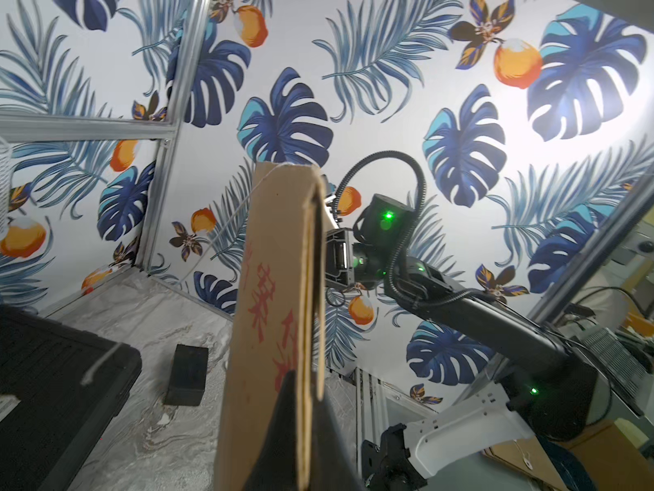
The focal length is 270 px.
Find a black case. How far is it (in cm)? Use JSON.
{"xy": [7, 352], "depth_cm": 43.0}
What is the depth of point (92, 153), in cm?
56.2
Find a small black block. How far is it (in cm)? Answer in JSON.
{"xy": [190, 360], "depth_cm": 58.5}
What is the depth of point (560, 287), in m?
0.635
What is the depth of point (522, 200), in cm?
61.8
